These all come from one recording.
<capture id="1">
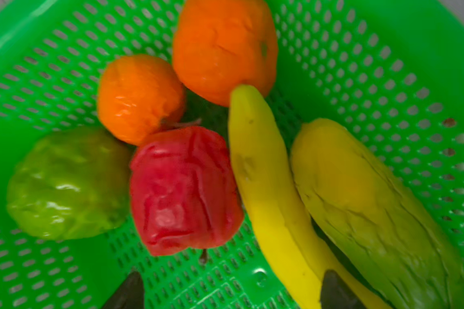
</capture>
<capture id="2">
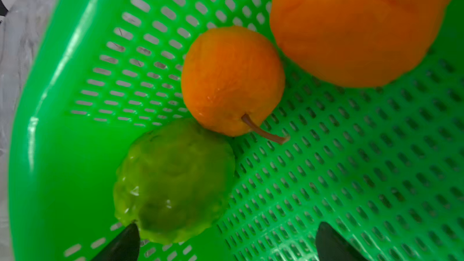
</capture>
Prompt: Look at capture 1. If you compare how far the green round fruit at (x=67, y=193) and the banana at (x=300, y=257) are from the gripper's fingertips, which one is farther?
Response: green round fruit

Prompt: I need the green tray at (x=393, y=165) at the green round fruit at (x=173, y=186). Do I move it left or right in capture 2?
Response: left

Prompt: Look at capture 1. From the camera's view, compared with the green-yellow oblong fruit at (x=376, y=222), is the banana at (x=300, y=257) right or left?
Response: left

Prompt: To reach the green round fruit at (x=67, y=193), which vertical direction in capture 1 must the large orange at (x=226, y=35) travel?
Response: down

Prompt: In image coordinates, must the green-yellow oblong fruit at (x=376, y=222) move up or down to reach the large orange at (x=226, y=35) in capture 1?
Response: up

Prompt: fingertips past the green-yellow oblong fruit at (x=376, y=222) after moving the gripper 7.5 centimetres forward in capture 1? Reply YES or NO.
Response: YES.

